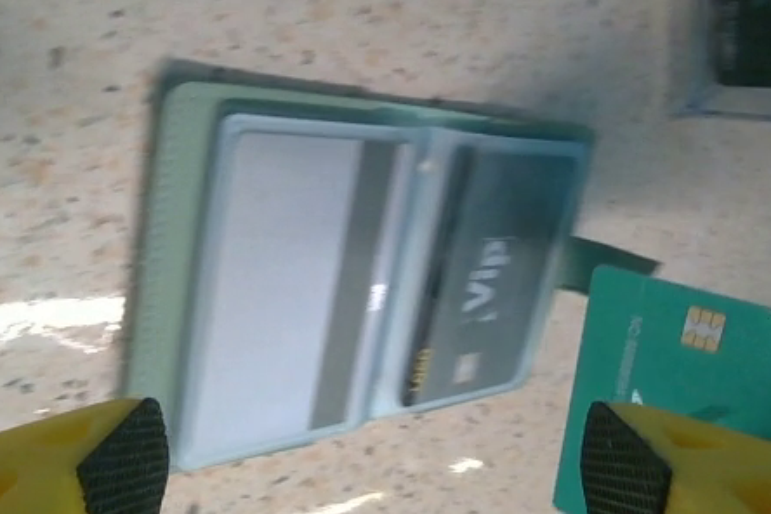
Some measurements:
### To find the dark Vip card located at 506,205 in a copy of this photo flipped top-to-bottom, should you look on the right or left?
Right.

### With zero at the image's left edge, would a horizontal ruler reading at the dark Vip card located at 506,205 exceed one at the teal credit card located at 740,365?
No.

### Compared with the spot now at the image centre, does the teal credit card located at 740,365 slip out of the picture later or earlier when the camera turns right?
Later.

